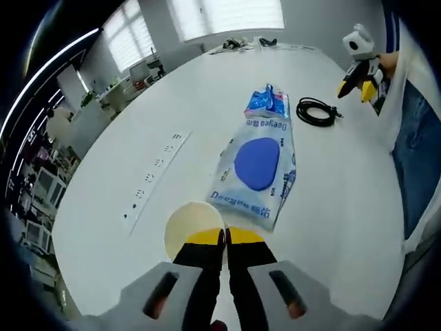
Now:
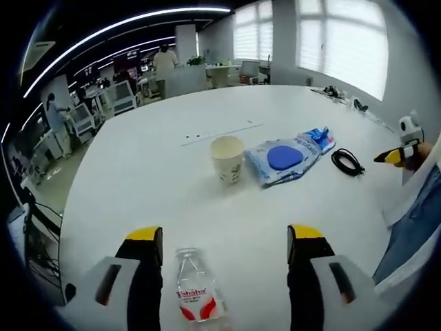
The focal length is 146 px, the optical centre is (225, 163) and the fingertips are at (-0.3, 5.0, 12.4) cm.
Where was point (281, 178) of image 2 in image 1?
[281, 197]
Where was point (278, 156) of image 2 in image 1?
[252, 169]
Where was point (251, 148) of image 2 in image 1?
[213, 183]
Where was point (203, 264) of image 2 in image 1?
out of view
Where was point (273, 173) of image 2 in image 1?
[267, 197]
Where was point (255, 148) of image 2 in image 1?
[217, 179]
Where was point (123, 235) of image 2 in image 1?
out of view
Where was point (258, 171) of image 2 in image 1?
[250, 213]
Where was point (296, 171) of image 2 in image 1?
[288, 171]
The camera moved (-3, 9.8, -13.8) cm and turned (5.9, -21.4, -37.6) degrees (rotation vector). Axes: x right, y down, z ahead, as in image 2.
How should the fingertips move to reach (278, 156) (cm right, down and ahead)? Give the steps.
Same point in image 1: (252, 169)
Lens distortion: small
Corrected for the turn = (252, 169) rotated by (-5.9, 21.4, 37.6) degrees = (295, 222)
Shift in y = 222 − 156 = 66 px
Pixels from centre = 222 − 163 = 59 px
Depth = (focal length × move down − pixels from centre × move ahead) ÷ shift = (146 × 9.8 − 59 × (-13.8)) ÷ 66 = (1430.8 − (-814.2)) ÷ 66 = 2245 ÷ 66 = 34.0 cm
Right of the camera ≈ 12.9 cm
Down from the camera ≈ -1.6 cm
Offset = (right, down, depth) − fingertips = (12.9, -1.6, 34.0) − (-0.3, 5.0, 12.4) = (13.2, -6.6, 21.6) cm
Would closing now pinch that exact spot? no
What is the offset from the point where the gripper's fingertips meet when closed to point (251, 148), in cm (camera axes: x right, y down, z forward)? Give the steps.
Same point in image 1: (213, 183)
Lens distortion: small
Corrected for the turn = (213, 183) rotated by (-5.9, 21.4, 37.6) degrees = (250, 204)
Shift in y = 204 − 148 = 56 px
Pixels from centre = 204 − 163 = 41 px
Depth = (focal length × move down − pixels from centre × move ahead) ÷ shift = (146 × 9.8 − 41 × (-13.8)) ÷ 56 = (1430.8 − (-565.8)) ÷ 56 = 1996.6 ÷ 56 = 35.7 cm
Right of the camera ≈ 6.7 cm
Down from the camera ≈ -3.7 cm
Offset = (right, down, depth) − fingertips = (6.7, -3.7, 35.7) − (-0.3, 5.0, 12.4) = (7.0, -8.7, 23.3) cm
Would closing now pinch that exact spot? no
